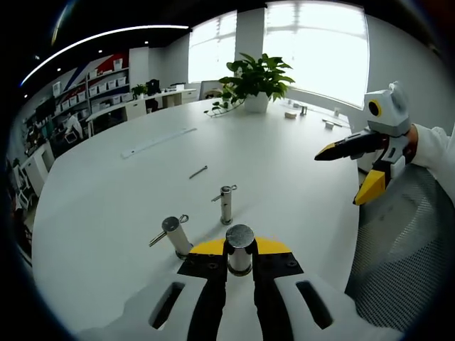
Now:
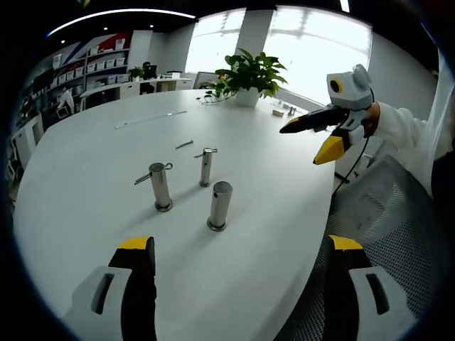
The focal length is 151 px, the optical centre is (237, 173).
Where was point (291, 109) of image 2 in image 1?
[303, 108]
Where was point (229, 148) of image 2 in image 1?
[248, 169]
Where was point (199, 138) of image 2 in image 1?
[213, 160]
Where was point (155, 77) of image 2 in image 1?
[159, 91]
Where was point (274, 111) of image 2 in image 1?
[286, 113]
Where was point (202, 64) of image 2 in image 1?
[205, 72]
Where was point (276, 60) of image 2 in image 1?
[280, 60]
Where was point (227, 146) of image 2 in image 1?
[245, 167]
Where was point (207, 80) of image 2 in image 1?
[213, 89]
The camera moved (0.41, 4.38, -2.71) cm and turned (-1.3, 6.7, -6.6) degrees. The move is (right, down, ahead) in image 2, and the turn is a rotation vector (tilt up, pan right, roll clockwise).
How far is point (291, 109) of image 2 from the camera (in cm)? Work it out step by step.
In image 1: (303, 108)
Lens distortion: too large to triangulate
Depth by eye ≈ 93.6 cm
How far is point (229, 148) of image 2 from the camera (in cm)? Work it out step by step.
In image 1: (248, 169)
Lens distortion: small
Corrected for the turn = (248, 169) rotated by (1.3, -6.7, 6.6) degrees = (231, 166)
Disparity in y = 166 - 148 = 18 px
Pixels from centre = 166 - 173 = -7 px
Depth = (focal length · move down - pixels from centre · move ahead) / disparity = (151 · 4.38 - (-7) · (-2.71)) / 18 = (661.38 - 18.97) / 18 = 642.41 / 18 = 35.7 cm
